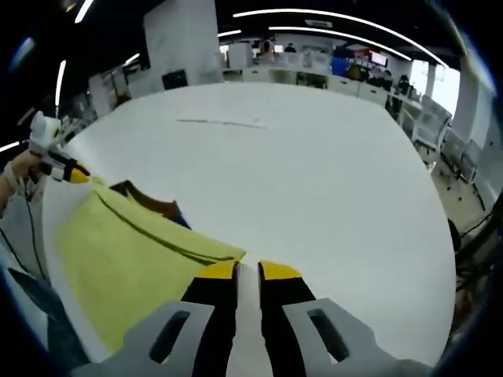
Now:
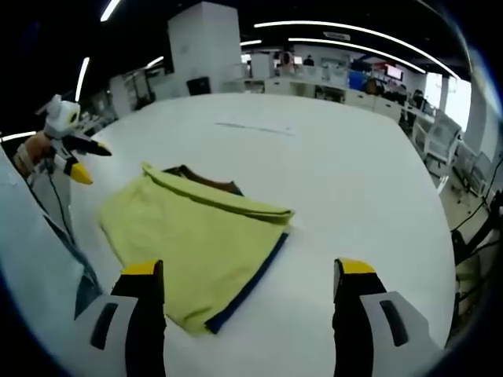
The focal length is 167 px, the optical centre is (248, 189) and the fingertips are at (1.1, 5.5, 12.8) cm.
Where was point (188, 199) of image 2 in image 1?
[128, 226]
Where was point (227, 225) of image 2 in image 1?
[162, 263]
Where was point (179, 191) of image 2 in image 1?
[120, 215]
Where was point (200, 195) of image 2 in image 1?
[136, 223]
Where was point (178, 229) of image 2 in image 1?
[116, 263]
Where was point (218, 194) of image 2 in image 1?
[155, 223]
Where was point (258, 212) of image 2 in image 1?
[190, 252]
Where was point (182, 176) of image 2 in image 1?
[127, 194]
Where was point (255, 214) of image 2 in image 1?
[187, 253]
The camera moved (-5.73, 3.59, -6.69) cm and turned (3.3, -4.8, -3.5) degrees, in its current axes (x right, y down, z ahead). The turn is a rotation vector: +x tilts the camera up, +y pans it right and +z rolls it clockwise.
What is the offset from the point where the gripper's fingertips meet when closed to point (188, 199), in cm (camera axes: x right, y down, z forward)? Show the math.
Match in image 1: (128, 226)
Lens distortion: too large to triangulate
Depth ~ 26.6 cm
Right of the camera ~ -10.0 cm
Down from the camera ~ 1.6 cm
Offset = (right, down, depth) - fingertips = (-10.0, 1.6, 26.6) - (1.1, 5.5, 12.8) = (-11.1, -3.9, 13.8) cm
Would the fingertips close on that exact spot? no
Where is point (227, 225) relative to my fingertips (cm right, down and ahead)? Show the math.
Match in image 1: (162, 263)
Lens distortion: too large to triangulate
Depth ~ 21.7 cm
Right of the camera = (x - centre x) * depth / focal length = (227 - 248) * 21.7 / 167 = -2.7 cm
Down from the camera = (y - centre y) * depth / focal length = (225 - 189) * 21.7 / 167 = 4.7 cm
Offset = (right, down, depth) - fingertips = (-2.7, 4.7, 21.7) - (1.1, 5.5, 12.8) = (-3.8, -0.8, 8.9) cm
Would the fingertips close on that exact spot? no
